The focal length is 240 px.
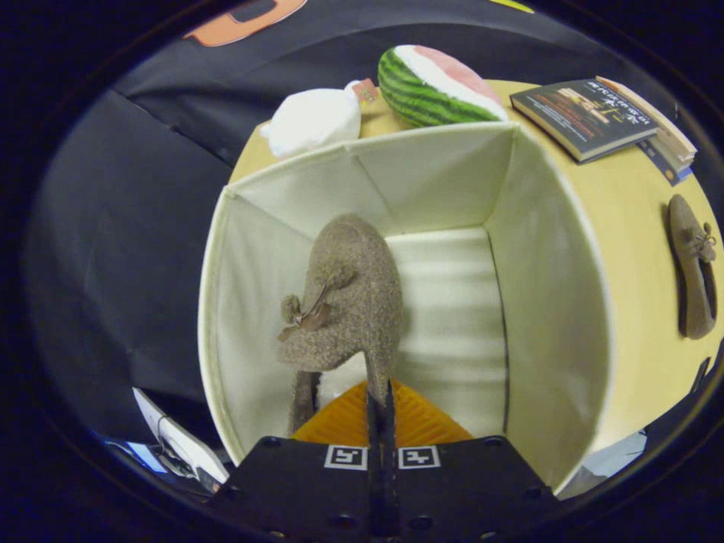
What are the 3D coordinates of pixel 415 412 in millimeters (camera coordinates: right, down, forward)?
(22, 74, 92)

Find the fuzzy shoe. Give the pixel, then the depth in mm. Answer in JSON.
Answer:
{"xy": [351, 294], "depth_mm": 136}

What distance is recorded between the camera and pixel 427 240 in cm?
24.6

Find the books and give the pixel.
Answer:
[600, 118]

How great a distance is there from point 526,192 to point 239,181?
7.05 inches

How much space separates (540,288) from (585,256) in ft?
0.186

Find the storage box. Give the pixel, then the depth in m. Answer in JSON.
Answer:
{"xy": [427, 174], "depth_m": 0.139}

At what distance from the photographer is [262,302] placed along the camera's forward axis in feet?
0.541

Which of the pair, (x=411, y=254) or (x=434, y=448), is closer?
(x=434, y=448)

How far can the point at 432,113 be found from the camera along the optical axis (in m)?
0.215

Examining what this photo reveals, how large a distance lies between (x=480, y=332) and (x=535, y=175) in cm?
16.8

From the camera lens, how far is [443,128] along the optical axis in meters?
0.096

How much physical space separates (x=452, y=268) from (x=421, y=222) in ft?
0.197

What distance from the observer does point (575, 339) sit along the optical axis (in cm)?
7.3

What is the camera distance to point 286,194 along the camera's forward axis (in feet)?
0.527

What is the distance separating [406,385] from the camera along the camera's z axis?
21.0cm

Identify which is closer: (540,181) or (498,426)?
(540,181)

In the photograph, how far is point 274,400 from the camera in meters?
0.148

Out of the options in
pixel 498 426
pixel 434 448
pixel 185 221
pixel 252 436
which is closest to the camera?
pixel 434 448

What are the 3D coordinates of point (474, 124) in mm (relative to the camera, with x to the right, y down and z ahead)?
(54, -86, 90)
